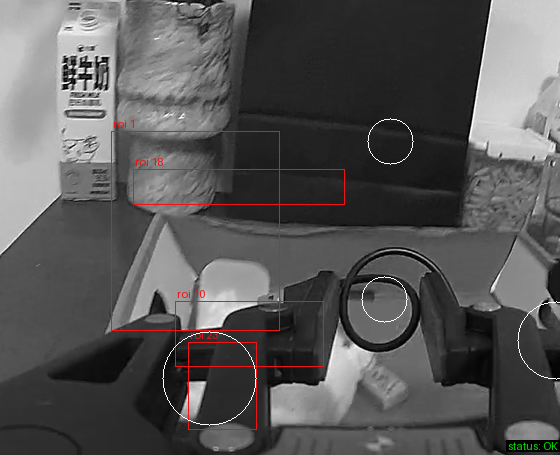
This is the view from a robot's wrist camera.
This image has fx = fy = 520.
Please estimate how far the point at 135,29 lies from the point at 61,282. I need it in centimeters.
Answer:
26.8cm
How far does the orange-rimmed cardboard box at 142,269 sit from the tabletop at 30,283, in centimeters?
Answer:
16.6cm
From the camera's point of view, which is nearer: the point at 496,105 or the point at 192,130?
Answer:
the point at 192,130
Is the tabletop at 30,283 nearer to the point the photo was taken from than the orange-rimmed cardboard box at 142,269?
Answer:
no
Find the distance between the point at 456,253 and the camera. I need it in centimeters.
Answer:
46.0cm
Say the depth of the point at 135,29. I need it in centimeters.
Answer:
51.4cm
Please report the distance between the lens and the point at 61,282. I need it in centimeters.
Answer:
45.6cm
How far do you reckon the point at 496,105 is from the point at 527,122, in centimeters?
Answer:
5.2cm
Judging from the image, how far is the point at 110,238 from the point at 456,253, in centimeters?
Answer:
35.2cm
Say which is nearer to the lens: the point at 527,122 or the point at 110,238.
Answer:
the point at 110,238
